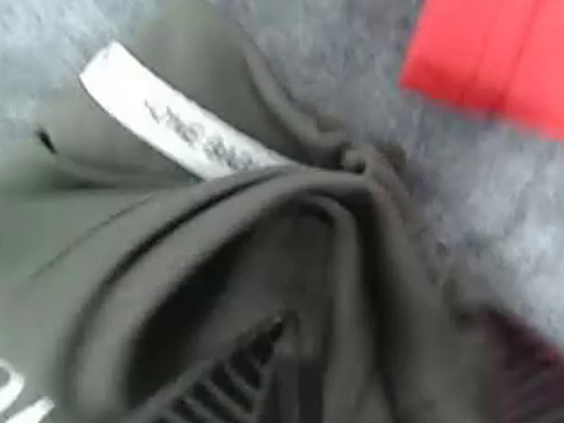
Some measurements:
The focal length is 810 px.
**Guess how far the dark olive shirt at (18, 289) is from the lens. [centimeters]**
14.1 cm or so.

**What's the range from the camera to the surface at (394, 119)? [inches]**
Roughly 6.7 in from the viewpoint.

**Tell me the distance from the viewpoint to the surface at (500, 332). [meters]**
That's 0.122 m.

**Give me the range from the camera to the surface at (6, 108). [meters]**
It's roughly 0.178 m from the lens.

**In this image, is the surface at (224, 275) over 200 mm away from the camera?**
Nope

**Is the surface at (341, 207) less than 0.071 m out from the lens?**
Nope

